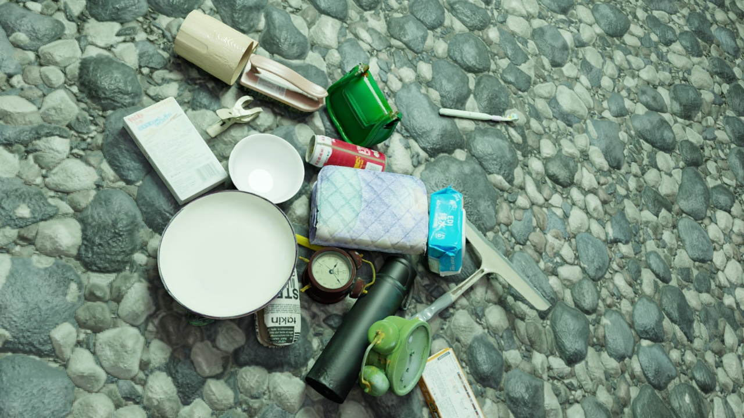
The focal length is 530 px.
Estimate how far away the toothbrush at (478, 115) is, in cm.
111.5
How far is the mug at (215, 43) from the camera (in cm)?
89.7
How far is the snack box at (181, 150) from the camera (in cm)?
83.0
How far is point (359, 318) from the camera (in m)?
0.811
